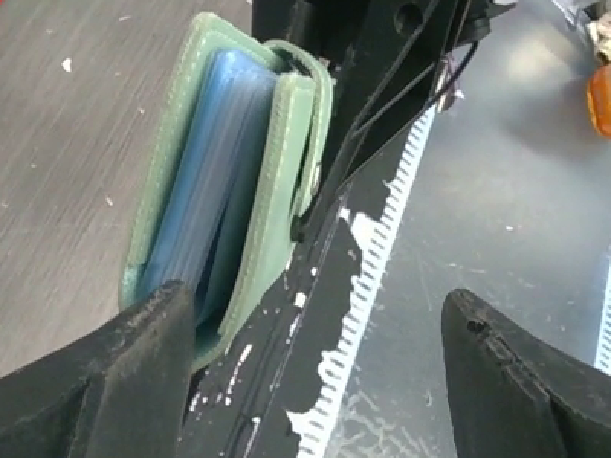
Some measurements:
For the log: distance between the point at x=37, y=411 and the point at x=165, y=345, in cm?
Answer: 4.4
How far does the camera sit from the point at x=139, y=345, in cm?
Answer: 10.6
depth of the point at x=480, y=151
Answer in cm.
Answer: 74.0
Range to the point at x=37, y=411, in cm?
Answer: 7.7
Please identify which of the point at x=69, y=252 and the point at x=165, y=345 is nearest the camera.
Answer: point at x=165, y=345
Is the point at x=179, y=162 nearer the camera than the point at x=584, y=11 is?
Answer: yes
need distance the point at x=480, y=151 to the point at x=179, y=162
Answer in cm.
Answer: 64.0
